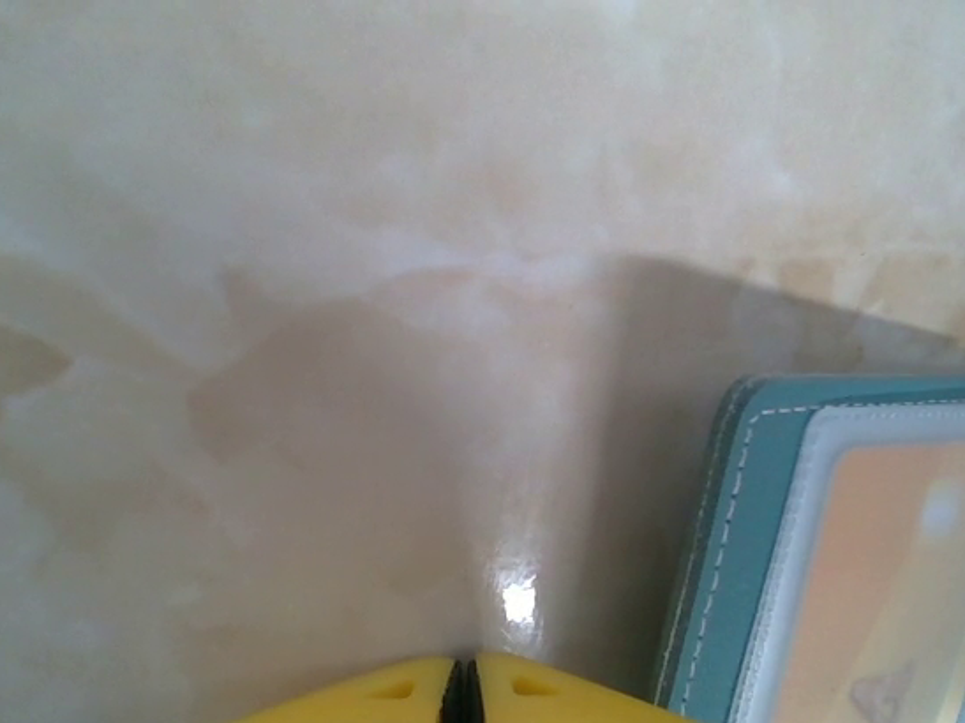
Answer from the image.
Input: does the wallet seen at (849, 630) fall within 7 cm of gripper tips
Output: yes
